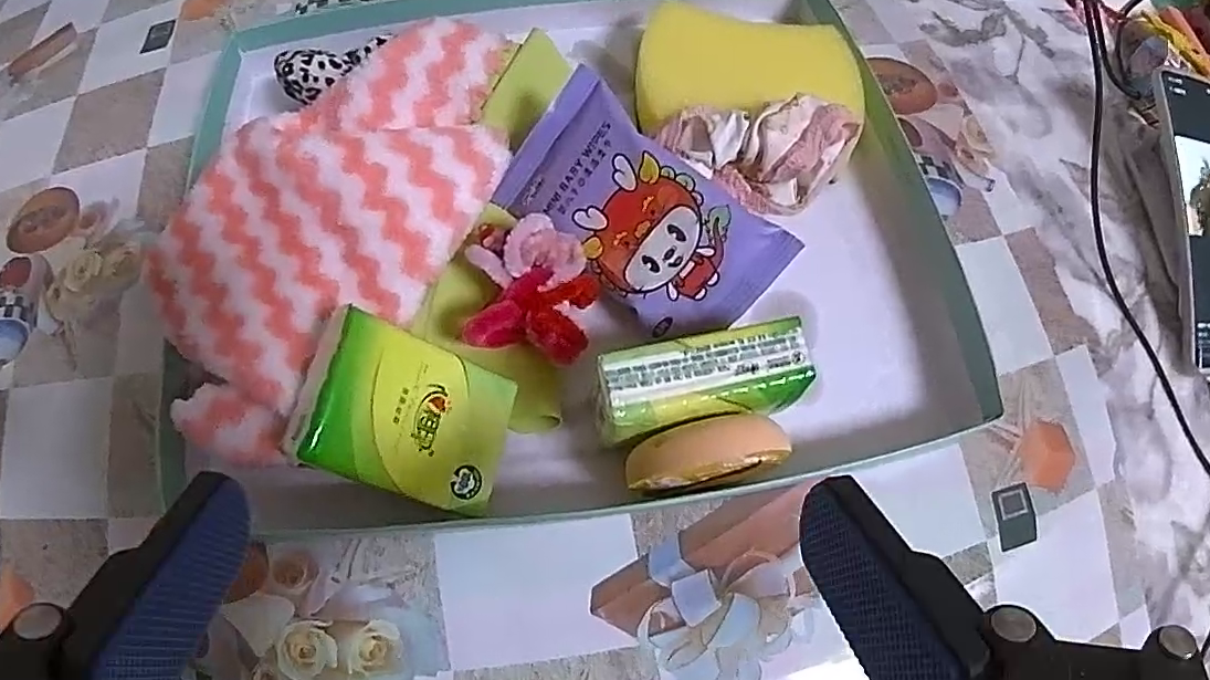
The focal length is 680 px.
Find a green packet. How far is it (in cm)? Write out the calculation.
Position in the image: (392, 411)
Endpoints: (377, 488), (436, 346)
Size in pixels = √((436 − 377)² + (488 − 346)²) = 154 px
Physical size ≈ 4.6 cm
Depth = focal length × physical size / size in pixels = 680 × 4.6 / 154 = 20.3 cm
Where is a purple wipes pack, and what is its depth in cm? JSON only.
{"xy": [686, 257], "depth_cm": 22.1}
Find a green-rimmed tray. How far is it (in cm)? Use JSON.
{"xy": [877, 286], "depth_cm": 24.6}
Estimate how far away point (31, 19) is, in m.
0.38
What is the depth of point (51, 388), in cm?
24.9
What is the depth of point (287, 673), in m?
0.20
